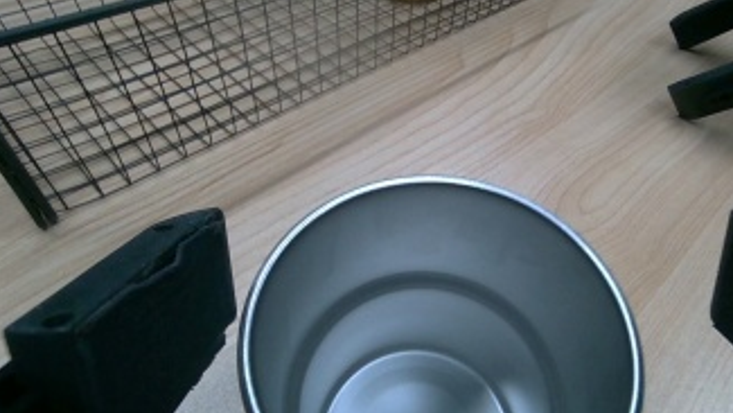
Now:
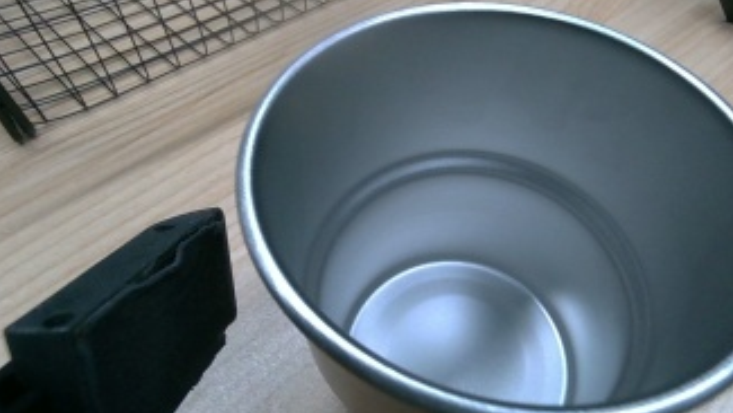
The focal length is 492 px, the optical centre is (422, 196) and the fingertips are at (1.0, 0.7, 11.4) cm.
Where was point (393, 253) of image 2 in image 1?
[366, 346]
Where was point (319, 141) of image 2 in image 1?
[302, 281]
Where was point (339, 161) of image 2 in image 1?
[319, 290]
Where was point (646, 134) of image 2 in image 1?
[561, 281]
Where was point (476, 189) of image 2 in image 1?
[436, 298]
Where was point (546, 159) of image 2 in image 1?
[489, 283]
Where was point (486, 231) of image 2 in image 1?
[445, 328]
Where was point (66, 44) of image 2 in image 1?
[86, 130]
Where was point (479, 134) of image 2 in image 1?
[436, 260]
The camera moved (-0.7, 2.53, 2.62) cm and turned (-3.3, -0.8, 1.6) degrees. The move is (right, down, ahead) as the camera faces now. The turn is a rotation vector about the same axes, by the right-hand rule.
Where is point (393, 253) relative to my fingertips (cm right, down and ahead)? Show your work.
Match in image 1: (366, 346)
Lens distortion: small
Without the rotation = (366, 346) rotated by (3.3, 0.8, -1.6) degrees = (378, 317)
Parallax in y = 317 − 253 = 64 px
Pixels from centre = 317 − 196 = 121 px
Depth = (focal length × move down − pixels from centre × move ahead) ÷ parallax = (492 × 2.53 − 121 × 2.62) ÷ 64 = (1244.76 − 317.02) ÷ 64 = 927.74 ÷ 64 = 14.5 cm
Right of the camera = (x − centre x) × depth ÷ focal length = (393 − 422) × 14.5 ÷ 492 = -0.9 cm
Down from the camera = (y − centre y) × depth ÷ focal length = (253 − 196) × 14.5 ÷ 492 = 1.7 cm
From the fingertips = (right, down, depth) − fingertips = (-0.9, 1.7, 14.5) − (1.0, 0.7, 11.4) = (-1.9, 1.0, 3.1) cm
Is that point where the fingertips would close? no
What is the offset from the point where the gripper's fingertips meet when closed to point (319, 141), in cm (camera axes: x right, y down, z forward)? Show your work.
Match in image 1: (302, 281)
Lens distortion: small
Without the rotation = (302, 281) rotated by (3.3, 0.8, -1.6) degrees = (312, 255)
Parallax in y = 255 − 141 = 114 px
Pixels from centre = 255 − 196 = 59 px
Depth = (focal length × move down − pixels from centre × move ahead) ÷ parallax = (492 × 2.53 − 59 × 2.62) ÷ 114 = (1244.76 − 154.58) ÷ 114 = 1090.18 ÷ 114 = 9.6 cm
Right of the camera = (x − centre x) × depth ÷ focal length = (319 − 422) × 9.6 ÷ 492 = -2.0 cm
Down from the camera = (y − centre y) × depth ÷ focal length = (141 − 196) × 9.6 ÷ 492 = -1.1 cm
From the fingertips = (right, down, depth) − fingertips = (-2.0, -1.1, 9.6) − (1.0, 0.7, 11.4) = (-3.0, -1.8, -1.8) cm
Is that point where the fingertips would close? no
